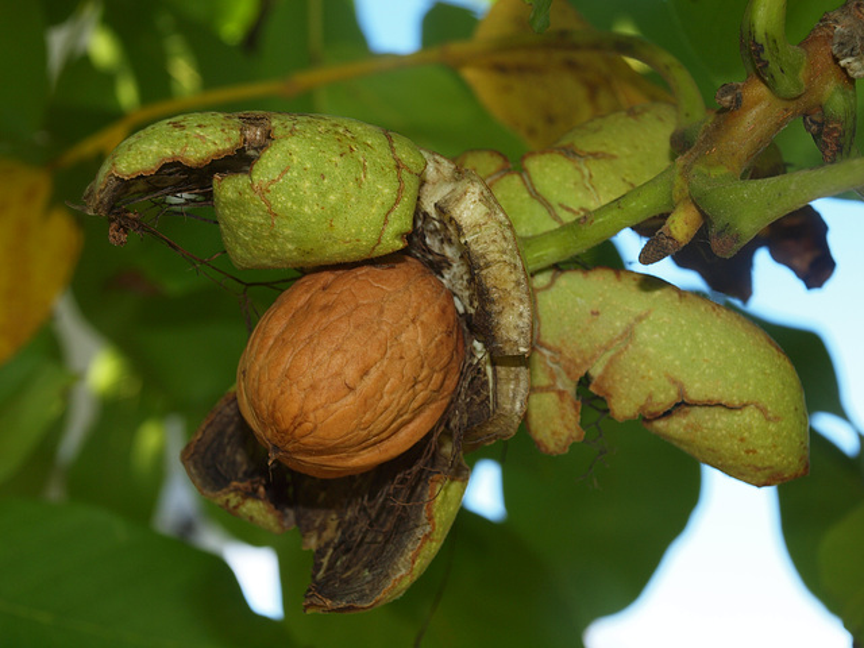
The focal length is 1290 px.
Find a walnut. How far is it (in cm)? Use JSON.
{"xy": [351, 366], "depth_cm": 17.5}
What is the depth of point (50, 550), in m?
0.23
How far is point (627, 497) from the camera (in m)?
0.25
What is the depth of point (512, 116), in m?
0.25
